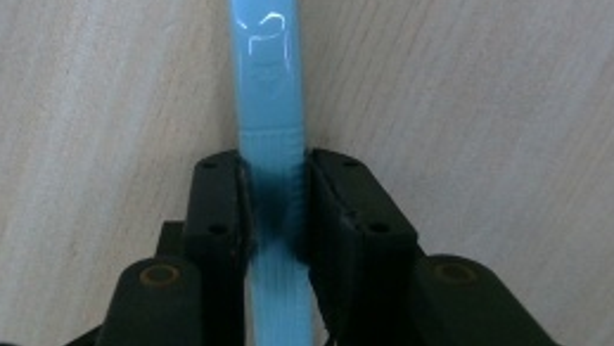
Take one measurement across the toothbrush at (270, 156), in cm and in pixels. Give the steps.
True size ≈ 1.1 cm
Endpoints: (243, 158), (305, 154)
Apparent size = sqrt((305 - 243)^2 + (158 - 154)^2) = 62 px
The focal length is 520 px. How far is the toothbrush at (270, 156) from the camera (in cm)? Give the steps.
Distance from the camera = focal length * true size / apparent size = 520 * 1.1 / 62 = 9.2 cm
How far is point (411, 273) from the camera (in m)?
0.069
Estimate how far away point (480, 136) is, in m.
0.106
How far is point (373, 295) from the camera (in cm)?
7.1
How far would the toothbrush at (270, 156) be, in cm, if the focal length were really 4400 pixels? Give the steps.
Distance from the camera = focal length * true size / apparent size = 4400 * 1.1 / 62 = 78.1 cm
